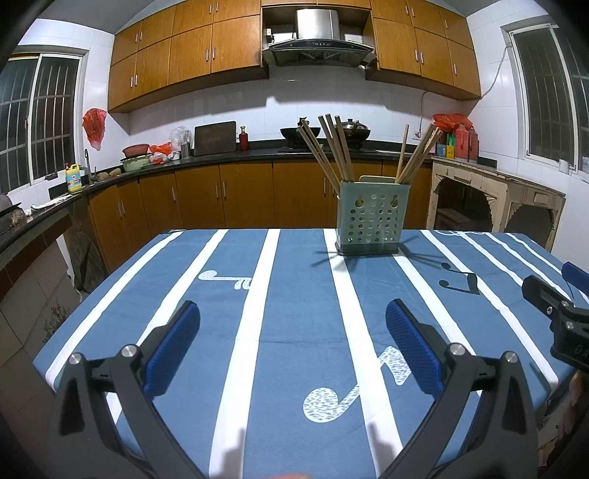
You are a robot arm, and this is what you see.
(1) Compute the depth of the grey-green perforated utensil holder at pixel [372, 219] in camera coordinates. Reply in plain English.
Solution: The grey-green perforated utensil holder at pixel [372, 219] is at a depth of 0.41 m.
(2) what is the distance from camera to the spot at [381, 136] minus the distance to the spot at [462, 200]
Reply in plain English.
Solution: How much farther the spot at [381, 136] is than the spot at [462, 200] from the camera: 0.40 m.
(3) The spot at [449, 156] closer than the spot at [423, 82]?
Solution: no
